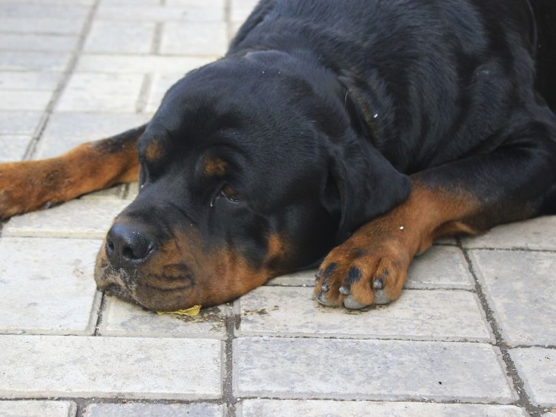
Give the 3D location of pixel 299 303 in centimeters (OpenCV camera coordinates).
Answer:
(7, 29, 272)

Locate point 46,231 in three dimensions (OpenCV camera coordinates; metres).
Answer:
(-0.80, 0.08, 3.08)

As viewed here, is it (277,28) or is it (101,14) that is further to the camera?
(101,14)

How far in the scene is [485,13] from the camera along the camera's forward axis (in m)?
3.23

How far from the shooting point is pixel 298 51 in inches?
115

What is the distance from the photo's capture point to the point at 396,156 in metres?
3.00

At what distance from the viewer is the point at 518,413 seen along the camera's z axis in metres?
2.27

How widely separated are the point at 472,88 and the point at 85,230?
1.44 metres

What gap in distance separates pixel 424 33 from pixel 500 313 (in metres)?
1.02

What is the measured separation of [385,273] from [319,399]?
1.78 ft

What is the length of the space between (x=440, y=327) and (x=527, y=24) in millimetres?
1424

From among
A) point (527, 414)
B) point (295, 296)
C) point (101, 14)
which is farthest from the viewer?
point (101, 14)

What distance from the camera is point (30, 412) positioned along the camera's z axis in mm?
2167

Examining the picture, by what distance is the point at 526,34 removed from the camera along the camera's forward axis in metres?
3.41

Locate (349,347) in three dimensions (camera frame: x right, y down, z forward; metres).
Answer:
(0.20, 0.39, 2.50)

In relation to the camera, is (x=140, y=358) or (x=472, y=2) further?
(x=472, y=2)

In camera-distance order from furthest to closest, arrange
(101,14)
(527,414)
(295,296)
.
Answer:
(101,14) > (295,296) > (527,414)

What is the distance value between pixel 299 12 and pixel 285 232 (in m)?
0.89

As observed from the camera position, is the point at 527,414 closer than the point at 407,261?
Yes

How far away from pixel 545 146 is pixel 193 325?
4.88 ft

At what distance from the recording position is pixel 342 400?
227cm

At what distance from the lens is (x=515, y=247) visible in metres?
3.13

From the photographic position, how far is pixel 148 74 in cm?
470
